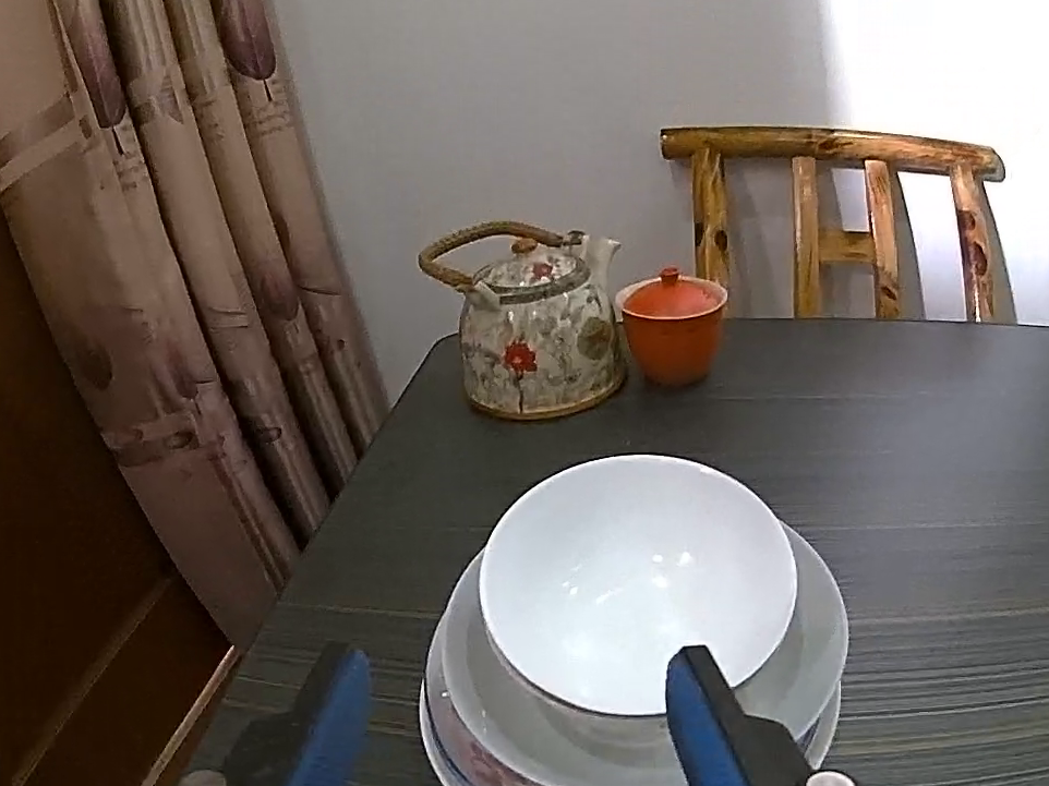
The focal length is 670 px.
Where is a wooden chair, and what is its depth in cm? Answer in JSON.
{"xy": [885, 241], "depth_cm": 62.7}
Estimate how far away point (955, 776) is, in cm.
22.1
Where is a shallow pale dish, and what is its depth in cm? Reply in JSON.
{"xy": [811, 629], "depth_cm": 21.5}
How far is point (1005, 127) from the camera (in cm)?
54.2
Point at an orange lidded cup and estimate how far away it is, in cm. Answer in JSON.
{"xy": [675, 329], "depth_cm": 47.4}
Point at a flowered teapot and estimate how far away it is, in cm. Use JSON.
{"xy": [544, 335], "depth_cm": 47.6}
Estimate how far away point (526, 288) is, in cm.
47.4
